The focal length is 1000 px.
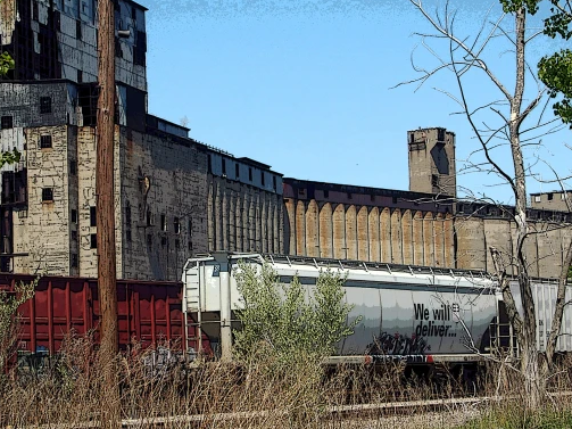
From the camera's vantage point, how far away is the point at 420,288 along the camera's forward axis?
26.4 m

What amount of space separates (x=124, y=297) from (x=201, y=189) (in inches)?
1555

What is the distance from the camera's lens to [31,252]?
56.7 metres

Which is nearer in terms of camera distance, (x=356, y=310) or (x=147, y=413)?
(x=147, y=413)

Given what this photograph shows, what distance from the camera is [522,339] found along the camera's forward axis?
18216 millimetres

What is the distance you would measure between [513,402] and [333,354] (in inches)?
246

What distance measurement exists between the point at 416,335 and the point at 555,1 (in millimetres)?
12270

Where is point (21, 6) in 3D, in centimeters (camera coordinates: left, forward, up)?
(1717, 6417, 1348)

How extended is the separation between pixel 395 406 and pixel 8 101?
159ft

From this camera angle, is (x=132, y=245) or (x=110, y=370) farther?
(x=132, y=245)

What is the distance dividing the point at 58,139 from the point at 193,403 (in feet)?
157

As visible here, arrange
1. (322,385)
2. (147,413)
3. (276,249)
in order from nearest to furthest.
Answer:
(147,413), (322,385), (276,249)

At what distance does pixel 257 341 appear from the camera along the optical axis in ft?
62.5

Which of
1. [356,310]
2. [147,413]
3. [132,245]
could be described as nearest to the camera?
[147,413]

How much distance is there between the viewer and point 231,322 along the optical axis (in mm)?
22818

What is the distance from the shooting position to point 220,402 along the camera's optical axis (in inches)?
448

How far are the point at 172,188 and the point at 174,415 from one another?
5141 centimetres

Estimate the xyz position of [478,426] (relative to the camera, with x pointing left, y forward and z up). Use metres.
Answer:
(-2.91, 15.27, -3.21)

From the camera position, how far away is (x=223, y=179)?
231 ft

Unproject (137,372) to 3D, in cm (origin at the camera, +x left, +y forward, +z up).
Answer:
(182, 1215, -193)

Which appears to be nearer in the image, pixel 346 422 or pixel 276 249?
pixel 346 422

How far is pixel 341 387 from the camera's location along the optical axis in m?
13.6

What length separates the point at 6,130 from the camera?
58.2m
